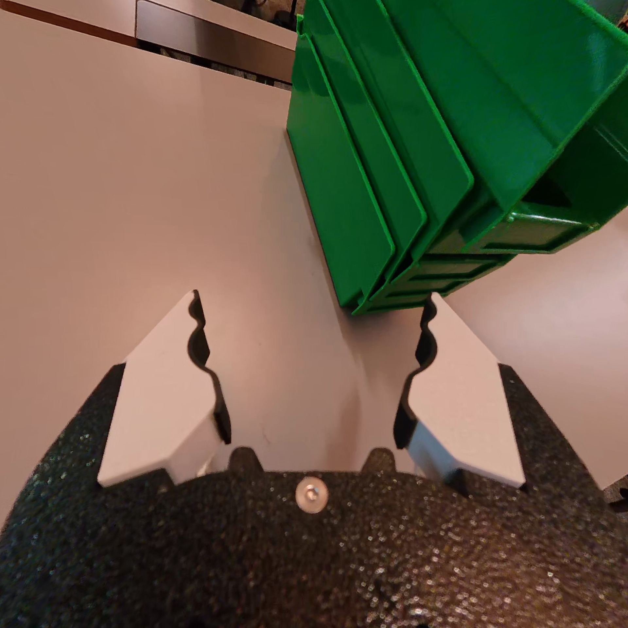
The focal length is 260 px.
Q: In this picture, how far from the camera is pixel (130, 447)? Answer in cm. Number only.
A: 6.2
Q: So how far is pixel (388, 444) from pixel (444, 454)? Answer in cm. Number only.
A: 18.4
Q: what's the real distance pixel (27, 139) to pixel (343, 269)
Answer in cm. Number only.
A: 29.0
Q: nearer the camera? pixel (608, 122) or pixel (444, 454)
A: pixel (444, 454)
